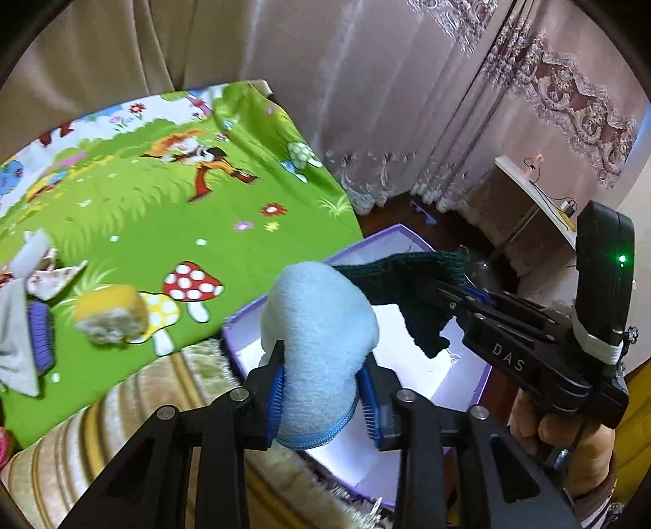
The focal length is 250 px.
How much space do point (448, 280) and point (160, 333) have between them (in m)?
0.239

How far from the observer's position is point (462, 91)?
3.046 feet

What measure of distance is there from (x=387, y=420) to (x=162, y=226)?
0.303 metres

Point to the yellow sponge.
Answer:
[111, 315]

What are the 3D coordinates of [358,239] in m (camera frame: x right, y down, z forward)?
(0.051, -0.056, 0.332)

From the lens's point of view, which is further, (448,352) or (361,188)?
(361,188)

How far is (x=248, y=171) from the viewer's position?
0.360m

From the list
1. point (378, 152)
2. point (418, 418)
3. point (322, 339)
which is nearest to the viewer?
point (418, 418)

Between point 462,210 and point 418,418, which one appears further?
point 462,210

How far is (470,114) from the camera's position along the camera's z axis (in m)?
1.031

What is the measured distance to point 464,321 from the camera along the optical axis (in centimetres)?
12.3

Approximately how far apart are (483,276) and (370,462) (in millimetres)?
1465

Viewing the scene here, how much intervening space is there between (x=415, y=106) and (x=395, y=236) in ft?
2.463

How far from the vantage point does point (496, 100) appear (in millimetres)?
878

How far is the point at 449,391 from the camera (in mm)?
323

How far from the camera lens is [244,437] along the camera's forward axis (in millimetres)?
64

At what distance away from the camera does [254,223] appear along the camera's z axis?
298mm

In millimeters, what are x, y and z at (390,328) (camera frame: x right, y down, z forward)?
(111, 76, 385)
